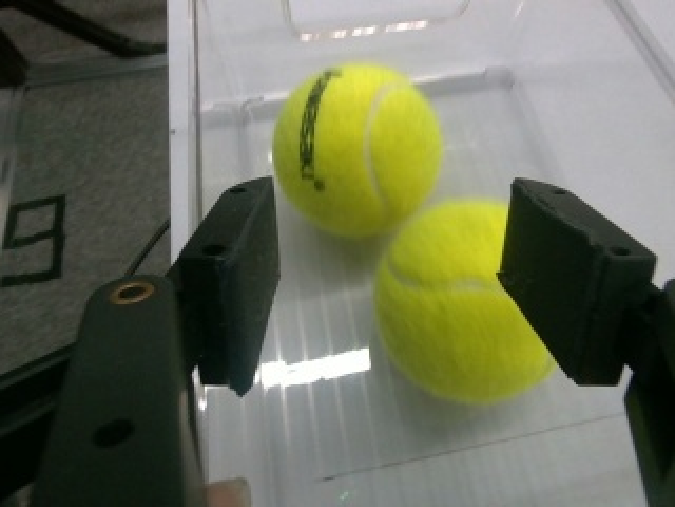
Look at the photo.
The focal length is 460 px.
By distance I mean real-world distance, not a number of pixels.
Question: Next, the distance between pixel (671, 121) and pixel (363, 148). A rough figure will do.
Answer: roughly 0.18 meters

Question: Depth of pixel (70, 144) minus depth of pixel (363, 148)? A rough figure will do.
Answer: roughly 0.94 meters

Question: What is the depth value of pixel (623, 39)? A rough figure will do.
Answer: roughly 0.26 meters

Question: What distance separates pixel (673, 127) from the camera? A rough figure will do.
Answer: roughly 0.23 meters

Question: Say the depth of pixel (140, 127). A rough figure will do.
Answer: roughly 1.12 meters

Question: Give me the range from the camera to pixel (247, 470). A rough figure will do.
Answer: roughly 0.16 meters

Question: Work out how far pixel (671, 121) is from the camera's viewpoint. A rough figure will do.
Answer: roughly 0.23 meters

